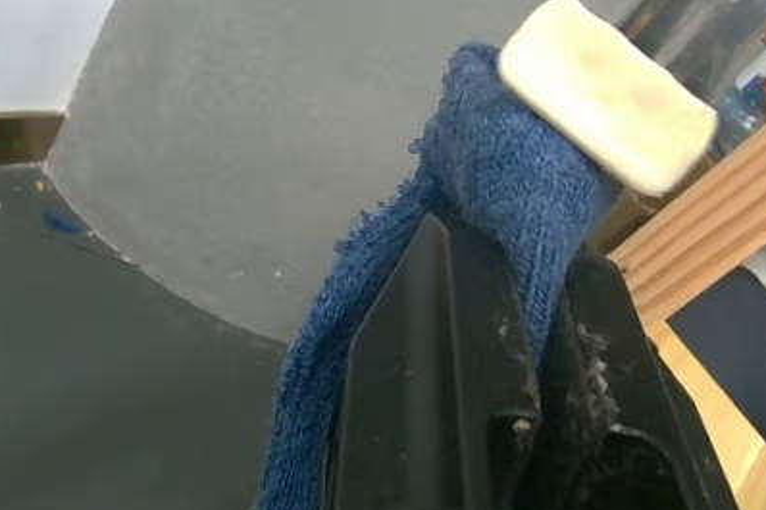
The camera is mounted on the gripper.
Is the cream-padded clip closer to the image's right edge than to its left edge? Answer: Yes
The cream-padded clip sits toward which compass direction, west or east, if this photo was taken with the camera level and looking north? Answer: East
